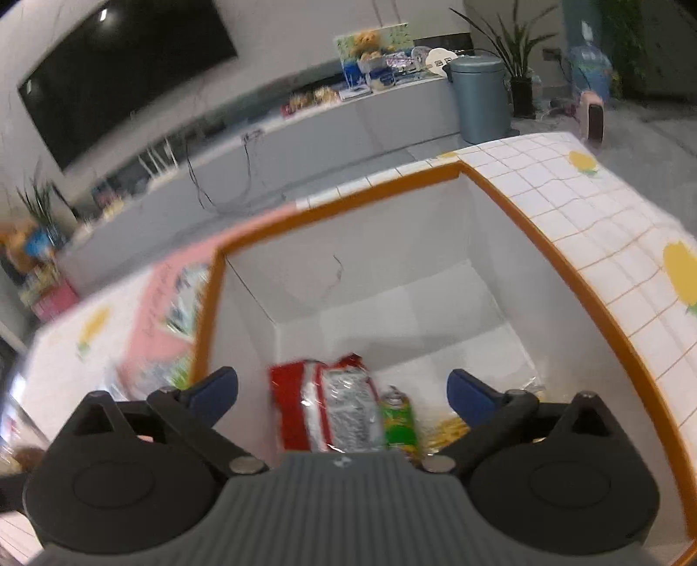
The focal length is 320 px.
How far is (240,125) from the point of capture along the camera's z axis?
140.9 cm

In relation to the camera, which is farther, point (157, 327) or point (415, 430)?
point (157, 327)

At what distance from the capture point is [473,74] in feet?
3.23

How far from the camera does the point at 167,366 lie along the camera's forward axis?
0.32 m

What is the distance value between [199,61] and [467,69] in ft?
3.69

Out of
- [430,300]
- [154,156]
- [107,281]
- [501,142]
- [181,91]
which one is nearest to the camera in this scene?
[430,300]

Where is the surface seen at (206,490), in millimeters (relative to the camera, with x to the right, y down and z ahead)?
(-26, 36, 49)

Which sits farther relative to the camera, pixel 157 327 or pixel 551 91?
pixel 551 91

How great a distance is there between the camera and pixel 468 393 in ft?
0.36

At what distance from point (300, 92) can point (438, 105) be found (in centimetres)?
65.5

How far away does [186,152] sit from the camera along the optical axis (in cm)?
139.0

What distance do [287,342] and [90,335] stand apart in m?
0.44

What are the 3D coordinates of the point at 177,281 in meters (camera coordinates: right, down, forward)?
(-0.260, -0.020, 0.461)

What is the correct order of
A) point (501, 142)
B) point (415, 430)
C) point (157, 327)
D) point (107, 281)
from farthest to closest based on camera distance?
1. point (107, 281)
2. point (501, 142)
3. point (157, 327)
4. point (415, 430)

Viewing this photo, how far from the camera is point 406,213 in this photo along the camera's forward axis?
25.1 cm

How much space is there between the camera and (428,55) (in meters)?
1.15

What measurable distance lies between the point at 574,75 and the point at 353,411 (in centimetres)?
219.4

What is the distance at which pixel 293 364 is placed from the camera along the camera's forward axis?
0.26m

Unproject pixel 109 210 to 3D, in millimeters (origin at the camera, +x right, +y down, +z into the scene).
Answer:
(-1278, -458, 1404)

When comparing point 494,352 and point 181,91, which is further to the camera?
point 181,91

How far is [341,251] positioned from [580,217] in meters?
0.28

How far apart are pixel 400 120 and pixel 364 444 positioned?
139.3 centimetres

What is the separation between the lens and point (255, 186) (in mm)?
1378
